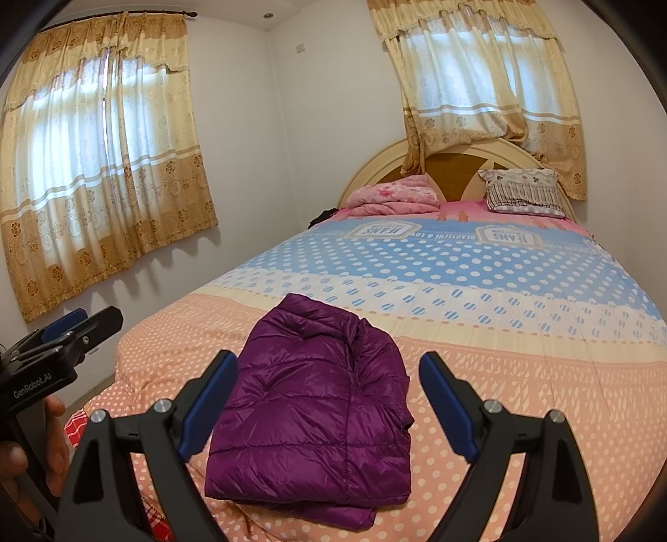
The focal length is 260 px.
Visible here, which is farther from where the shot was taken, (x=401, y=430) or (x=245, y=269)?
(x=245, y=269)

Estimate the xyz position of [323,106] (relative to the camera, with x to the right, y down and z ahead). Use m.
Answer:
(-0.018, -1.623, 1.918)

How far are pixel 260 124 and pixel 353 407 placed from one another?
8.019 feet

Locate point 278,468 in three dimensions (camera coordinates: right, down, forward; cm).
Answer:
(-4.5, 17.3, 19.2)

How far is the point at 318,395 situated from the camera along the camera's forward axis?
26.9cm

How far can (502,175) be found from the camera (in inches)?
50.63

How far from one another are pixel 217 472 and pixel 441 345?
40.8 centimetres

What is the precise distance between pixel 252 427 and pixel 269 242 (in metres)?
2.174

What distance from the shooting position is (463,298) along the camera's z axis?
544 mm

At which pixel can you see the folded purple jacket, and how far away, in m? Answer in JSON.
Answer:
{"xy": [313, 400], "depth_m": 0.259}

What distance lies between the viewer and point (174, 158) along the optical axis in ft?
4.443

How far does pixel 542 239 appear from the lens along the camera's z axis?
76.7 cm

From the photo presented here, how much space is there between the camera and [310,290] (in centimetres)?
72.8

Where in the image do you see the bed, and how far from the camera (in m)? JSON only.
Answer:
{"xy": [521, 375], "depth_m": 0.304}

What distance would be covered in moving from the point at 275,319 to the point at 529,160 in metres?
1.915

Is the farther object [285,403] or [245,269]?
[245,269]

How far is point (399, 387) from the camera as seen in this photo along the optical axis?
278 mm

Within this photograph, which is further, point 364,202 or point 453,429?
point 364,202

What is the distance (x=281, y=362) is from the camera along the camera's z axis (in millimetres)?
325
